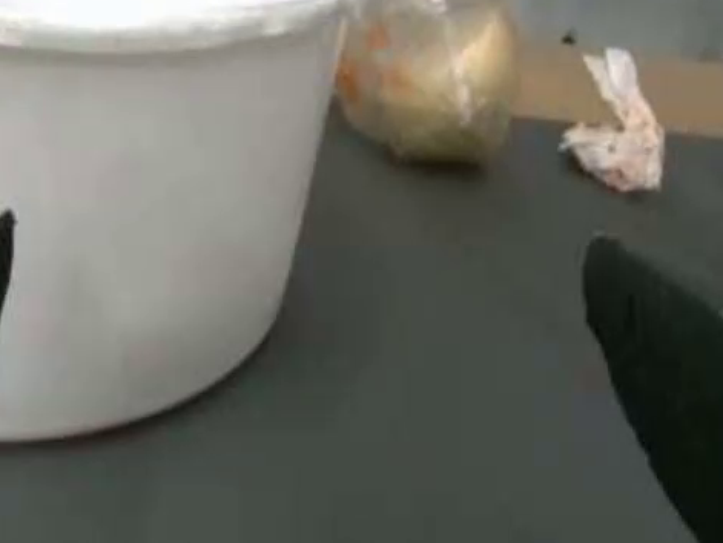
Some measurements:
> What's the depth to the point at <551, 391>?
Roughly 0.25m.
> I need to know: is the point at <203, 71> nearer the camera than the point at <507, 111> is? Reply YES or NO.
YES.
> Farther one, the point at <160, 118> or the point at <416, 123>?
The point at <416, 123>.
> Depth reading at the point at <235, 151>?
Roughly 0.17m.
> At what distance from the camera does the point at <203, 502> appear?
Roughly 0.18m.
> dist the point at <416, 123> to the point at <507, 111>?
Roughly 0.05m.
